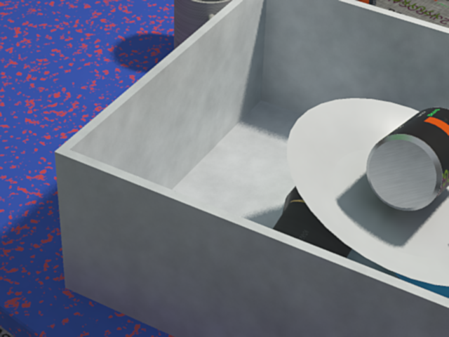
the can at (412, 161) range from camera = 105.8 centimetres.
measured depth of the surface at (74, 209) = 108.0 centimetres.
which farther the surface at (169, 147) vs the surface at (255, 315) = The surface at (169, 147).
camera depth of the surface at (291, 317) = 100.5 centimetres.
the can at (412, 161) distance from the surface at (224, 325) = 22.8 centimetres.
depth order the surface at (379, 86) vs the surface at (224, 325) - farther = The surface at (379, 86).
